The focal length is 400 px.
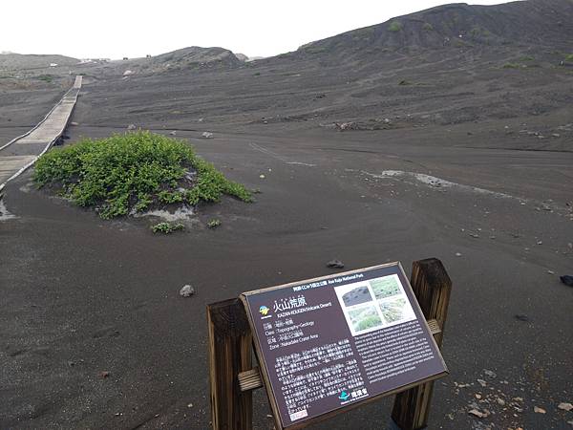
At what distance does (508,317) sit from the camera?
5.18 m

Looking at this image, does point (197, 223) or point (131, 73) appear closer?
point (197, 223)

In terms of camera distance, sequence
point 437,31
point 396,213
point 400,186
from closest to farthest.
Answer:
point 396,213 < point 400,186 < point 437,31

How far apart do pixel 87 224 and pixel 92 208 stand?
1.71ft

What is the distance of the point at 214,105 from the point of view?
83.8 ft

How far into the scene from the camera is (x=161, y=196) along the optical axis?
7465 millimetres

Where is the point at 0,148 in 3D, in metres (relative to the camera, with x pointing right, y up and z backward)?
(-9.66, 2.24, -13.48)

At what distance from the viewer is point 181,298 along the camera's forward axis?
17.6 ft

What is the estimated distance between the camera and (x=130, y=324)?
4801 mm

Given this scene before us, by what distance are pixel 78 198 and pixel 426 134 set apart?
574 inches

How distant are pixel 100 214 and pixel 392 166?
29.4 feet

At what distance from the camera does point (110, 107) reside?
89.9ft

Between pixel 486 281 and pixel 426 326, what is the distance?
12.9 ft

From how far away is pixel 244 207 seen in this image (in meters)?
8.30

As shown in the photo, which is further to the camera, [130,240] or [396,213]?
[396,213]

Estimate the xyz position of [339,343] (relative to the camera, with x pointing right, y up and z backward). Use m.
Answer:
(0.33, -0.80, -2.48)

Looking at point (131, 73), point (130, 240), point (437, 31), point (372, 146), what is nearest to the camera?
point (130, 240)

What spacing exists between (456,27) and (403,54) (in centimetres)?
1224

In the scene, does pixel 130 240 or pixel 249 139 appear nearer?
pixel 130 240

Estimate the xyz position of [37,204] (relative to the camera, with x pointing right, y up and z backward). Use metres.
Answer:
(-4.92, 0.20, -7.89)

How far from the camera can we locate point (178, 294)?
5465 millimetres

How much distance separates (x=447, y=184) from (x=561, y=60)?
2818cm

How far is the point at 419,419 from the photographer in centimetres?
312
